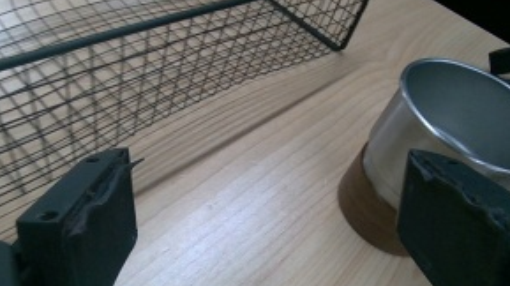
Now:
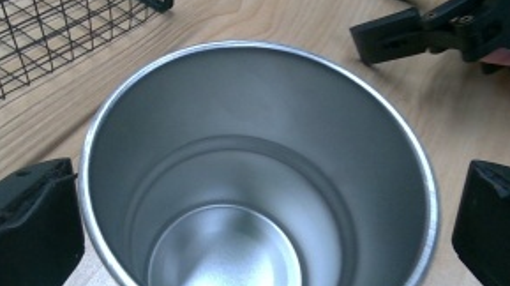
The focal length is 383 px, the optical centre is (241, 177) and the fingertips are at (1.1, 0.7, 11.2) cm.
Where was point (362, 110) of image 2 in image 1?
out of view
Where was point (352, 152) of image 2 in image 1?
[497, 129]
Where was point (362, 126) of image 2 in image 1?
out of view
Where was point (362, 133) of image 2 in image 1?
[507, 118]
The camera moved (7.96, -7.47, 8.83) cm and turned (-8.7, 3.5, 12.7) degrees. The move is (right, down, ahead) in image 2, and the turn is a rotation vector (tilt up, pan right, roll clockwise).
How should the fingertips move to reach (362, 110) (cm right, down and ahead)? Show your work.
Same point in image 1: out of view, so can't triangulate
Depth ≈ 10.4 cm
Right of the camera = (x − centre x) × depth ÷ focal length = (362 − 241) × 10.4 ÷ 383 = 3.3 cm
Down from the camera = (y − centre y) × depth ÷ focal length = (110 − 177) × 10.4 ÷ 383 = -1.8 cm
From the fingertips = (right, down, depth) − fingertips = (3.3, -1.8, 10.4) − (1.1, 0.7, 11.2) = (2.2, -2.5, -0.8) cm
Between the fingers? no
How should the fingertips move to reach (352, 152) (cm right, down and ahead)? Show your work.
Same point in image 1: (497, 129)
Lens distortion: small
Corrected for the turn = (497, 129) rotated by (8.7, -3.5, -12.7) degrees = (451, 18)
Shift in y = 18 − 152 = -134 px
Pixels from centre = 18 − 177 = -159 px
Depth = (focal length × move down − pixels from centre × move ahead) ÷ shift = (383 × (-7.47) − (-159) × 8.83) ÷ (-134) = (-2861.01 − (-1403.97)) ÷ (-134) = -1457.04 ÷ (-134) = 10.9 cm
Right of the camera = (x − centre x) × depth ÷ focal length = (352 − 241) × 10.9 ÷ 383 = 3.2 cm
Down from the camera = (y − centre y) × depth ÷ focal length = (152 − 177) × 10.9 ÷ 383 = -0.7 cm
From the fingertips = (right, down, depth) − fingertips = (3.2, -0.7, 10.9) − (1.1, 0.7, 11.2) = (2.1, -1.4, -0.3) cm
Between the fingers? maybe
